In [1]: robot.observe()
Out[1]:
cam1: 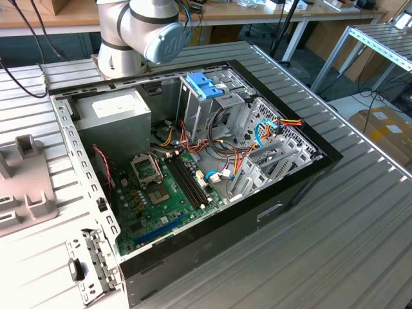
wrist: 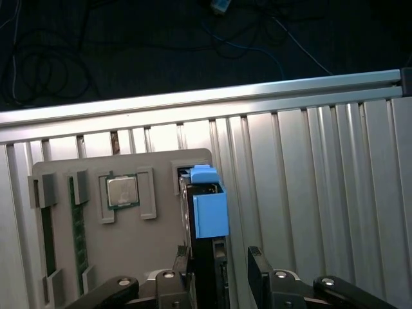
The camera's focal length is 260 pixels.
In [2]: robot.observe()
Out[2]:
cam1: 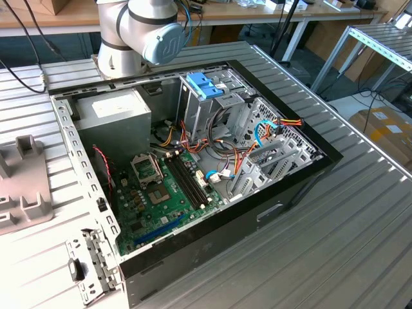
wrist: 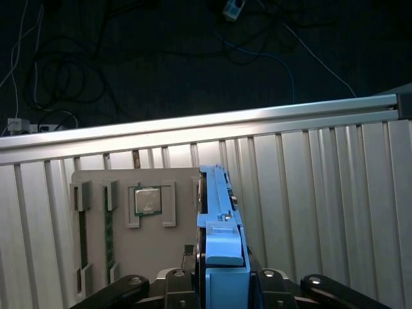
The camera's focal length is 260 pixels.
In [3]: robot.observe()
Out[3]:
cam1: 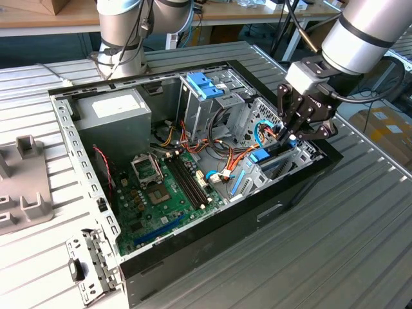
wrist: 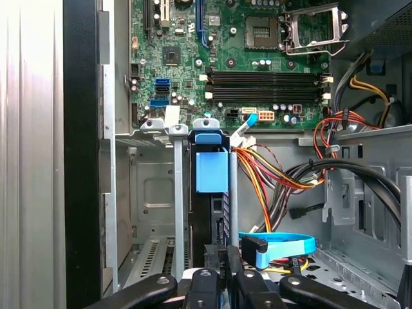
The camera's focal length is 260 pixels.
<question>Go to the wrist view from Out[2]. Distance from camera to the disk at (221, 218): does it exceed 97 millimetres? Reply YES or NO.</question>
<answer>YES</answer>
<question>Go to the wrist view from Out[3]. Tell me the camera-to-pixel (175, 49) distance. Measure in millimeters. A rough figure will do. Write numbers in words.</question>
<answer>three hundred seven millimetres</answer>
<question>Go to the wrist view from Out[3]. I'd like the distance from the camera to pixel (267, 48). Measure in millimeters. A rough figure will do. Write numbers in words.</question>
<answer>three hundred fifteen millimetres</answer>
